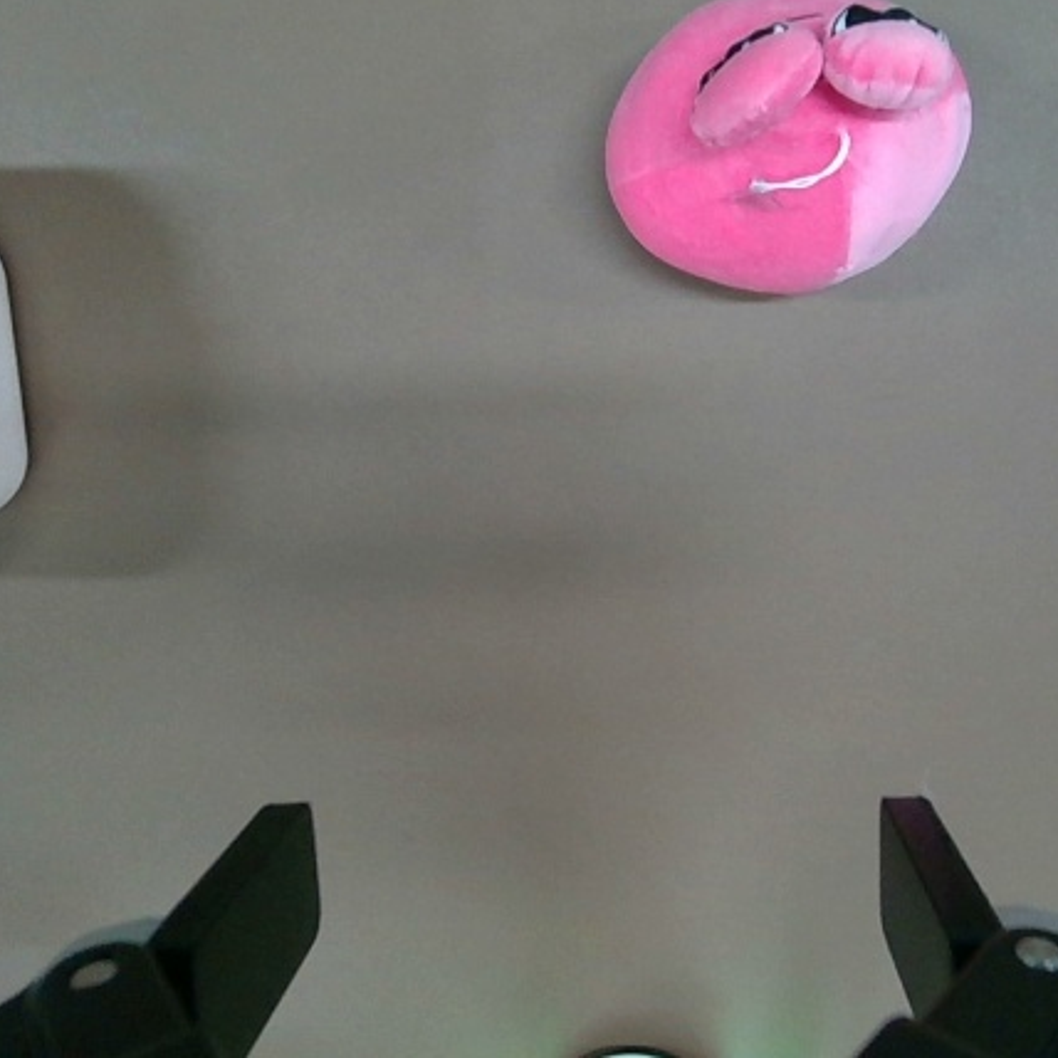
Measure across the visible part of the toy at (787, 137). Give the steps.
Real size ~ 16.2 cm
Opposite edges: (643, 65), (933, 210)
Size in pixels = sqrt((933 - 643)**2 + (210 - 65)**2) = 324 px
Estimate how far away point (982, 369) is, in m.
0.590
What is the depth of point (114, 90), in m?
0.570
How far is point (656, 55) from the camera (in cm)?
46.7
